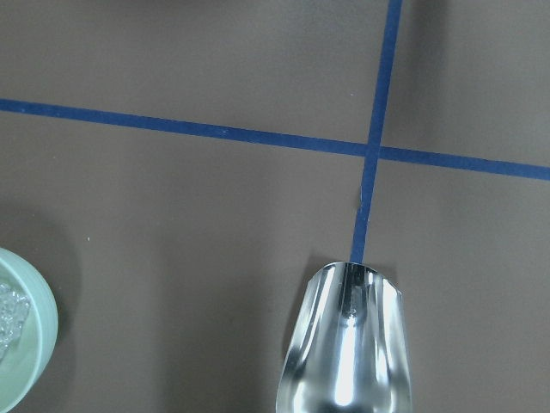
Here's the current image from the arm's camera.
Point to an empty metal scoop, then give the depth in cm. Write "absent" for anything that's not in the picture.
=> x=348, y=344, 30 centimeters
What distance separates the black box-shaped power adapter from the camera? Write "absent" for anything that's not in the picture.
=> absent
